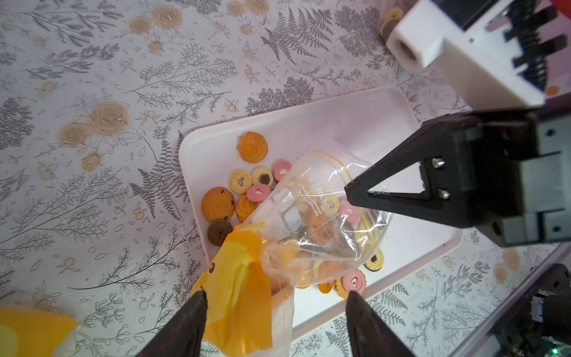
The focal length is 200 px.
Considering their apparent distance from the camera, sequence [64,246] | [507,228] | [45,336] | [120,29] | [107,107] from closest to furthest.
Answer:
[507,228], [45,336], [64,246], [107,107], [120,29]

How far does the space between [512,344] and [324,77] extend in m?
0.47

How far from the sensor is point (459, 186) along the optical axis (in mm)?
114

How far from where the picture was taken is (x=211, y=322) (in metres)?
0.13

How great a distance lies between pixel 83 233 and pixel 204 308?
228mm

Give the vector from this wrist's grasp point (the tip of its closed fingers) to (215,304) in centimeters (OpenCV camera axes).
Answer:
(-4.3, 2.6, 4.2)

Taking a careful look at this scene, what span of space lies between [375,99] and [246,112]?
0.22 meters

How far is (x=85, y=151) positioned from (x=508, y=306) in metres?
0.64

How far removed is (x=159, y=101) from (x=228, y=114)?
3.60 inches

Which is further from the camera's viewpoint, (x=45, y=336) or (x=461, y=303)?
(x=461, y=303)

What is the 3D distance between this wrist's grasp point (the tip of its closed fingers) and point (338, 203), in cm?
9.2

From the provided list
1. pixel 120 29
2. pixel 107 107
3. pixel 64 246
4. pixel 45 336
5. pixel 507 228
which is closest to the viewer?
pixel 507 228

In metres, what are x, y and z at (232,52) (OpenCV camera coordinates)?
(-0.071, -0.194, 0.311)

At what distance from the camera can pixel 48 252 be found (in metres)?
0.21

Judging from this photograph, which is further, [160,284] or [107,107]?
[107,107]

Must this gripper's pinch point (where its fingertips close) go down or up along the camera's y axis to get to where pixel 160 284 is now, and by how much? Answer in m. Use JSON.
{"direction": "down", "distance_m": 0.055}

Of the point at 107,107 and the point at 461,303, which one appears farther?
the point at 461,303

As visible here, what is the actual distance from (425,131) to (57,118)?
38.2cm

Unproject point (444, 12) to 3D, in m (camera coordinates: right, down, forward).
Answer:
(0.084, -0.082, 0.101)

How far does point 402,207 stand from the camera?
141mm

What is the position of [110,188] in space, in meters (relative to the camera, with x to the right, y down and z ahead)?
(-0.200, 0.004, 0.237)

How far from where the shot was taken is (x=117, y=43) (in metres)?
0.28

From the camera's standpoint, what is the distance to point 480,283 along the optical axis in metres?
0.31

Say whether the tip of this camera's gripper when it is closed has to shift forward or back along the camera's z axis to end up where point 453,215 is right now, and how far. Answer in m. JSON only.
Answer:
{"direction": "forward", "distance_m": 0.022}

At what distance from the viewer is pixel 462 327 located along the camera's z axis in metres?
0.29

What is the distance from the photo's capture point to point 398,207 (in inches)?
5.64

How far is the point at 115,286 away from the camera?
0.22 metres
